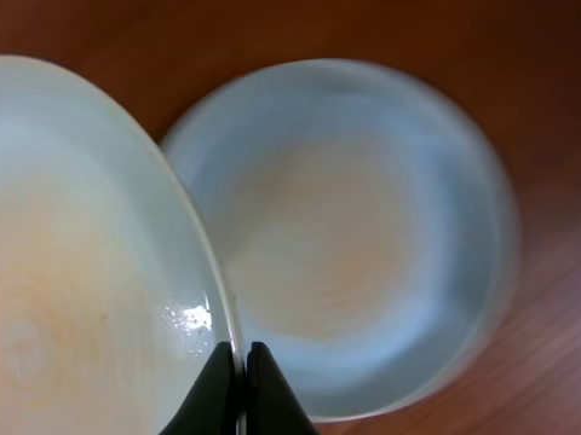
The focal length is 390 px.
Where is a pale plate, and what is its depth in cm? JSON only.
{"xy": [334, 120], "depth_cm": 22.2}
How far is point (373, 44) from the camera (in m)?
0.228
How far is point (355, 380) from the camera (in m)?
0.207
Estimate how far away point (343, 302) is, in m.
0.210
